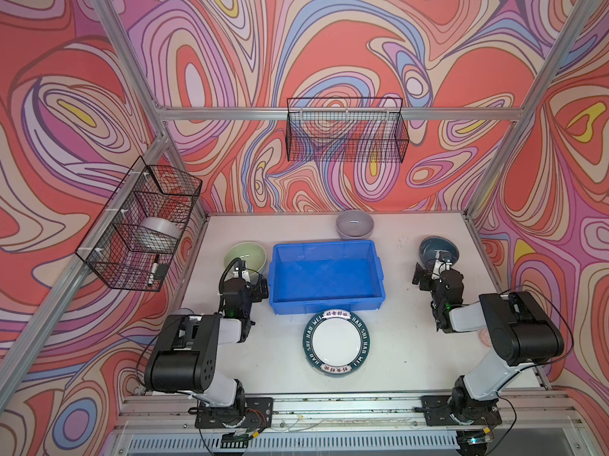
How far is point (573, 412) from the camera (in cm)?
76.1
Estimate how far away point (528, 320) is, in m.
0.545
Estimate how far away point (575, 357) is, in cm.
75.0
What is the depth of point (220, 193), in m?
1.198
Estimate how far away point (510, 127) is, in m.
0.986
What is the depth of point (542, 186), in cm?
86.5
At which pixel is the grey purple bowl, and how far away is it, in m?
(356, 224), 1.158 m
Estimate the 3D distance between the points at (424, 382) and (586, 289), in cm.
48.6
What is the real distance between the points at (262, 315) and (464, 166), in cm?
96.7
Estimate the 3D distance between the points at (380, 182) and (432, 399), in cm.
79.8
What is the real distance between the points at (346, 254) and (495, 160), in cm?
67.5
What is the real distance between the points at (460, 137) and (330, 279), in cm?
70.8
